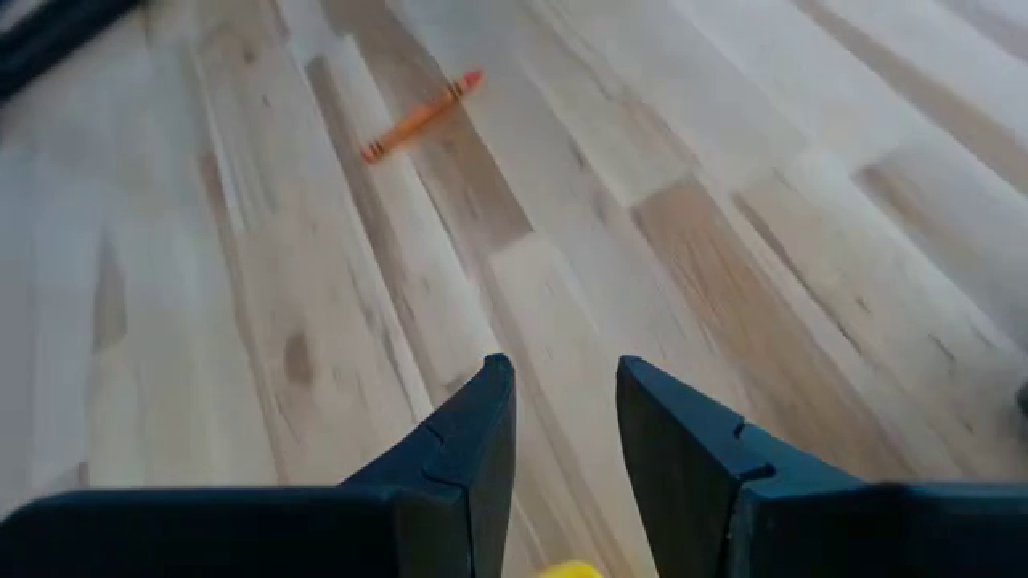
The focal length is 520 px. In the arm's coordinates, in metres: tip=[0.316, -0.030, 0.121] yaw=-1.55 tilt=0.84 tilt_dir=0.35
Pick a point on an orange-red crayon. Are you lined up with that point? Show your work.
Orange-red crayon: pixel (421, 113)
Spot straight below the gripper: (652, 448)
Offset right in the image ~ -0.121 m
Offset up in the image ~ 0.206 m
Image right, in the arm's axes = (cos(yaw), sin(yaw)) = (cos(-1.55), sin(-1.55)) = (0.021, -1.000)
Image up, in the arm's axes = (-sin(yaw), cos(yaw)) = (1.000, 0.021)
Move = offset right * image right + offset up * image up = -0.121 * (0.021, -1.000) + 0.206 * (1.000, 0.021) = (0.203, 0.125) m
New position = tip + move = (0.316, -0.030) + (0.203, 0.125) = (0.519, 0.095) m
Distance to move = sqrt(0.203**2 + 0.125**2) = 0.238 m
Lined up (within 0.02 m)? 0.238 >= 0.02, so no
